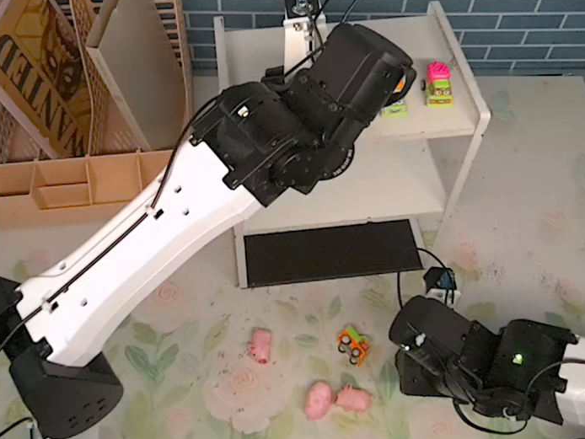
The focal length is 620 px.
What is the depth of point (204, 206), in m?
0.435
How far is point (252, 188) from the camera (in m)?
0.445
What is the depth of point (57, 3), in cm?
103.4
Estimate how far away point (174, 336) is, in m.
0.899
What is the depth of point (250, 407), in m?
0.836
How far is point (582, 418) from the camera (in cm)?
54.1
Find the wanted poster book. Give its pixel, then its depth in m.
(29, 50), 0.945 m
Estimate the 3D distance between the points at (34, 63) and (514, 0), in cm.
84.0
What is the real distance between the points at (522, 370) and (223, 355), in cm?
45.4
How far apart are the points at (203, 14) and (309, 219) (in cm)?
51.1
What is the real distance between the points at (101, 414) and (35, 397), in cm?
9.9
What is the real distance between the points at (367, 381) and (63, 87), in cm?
66.3
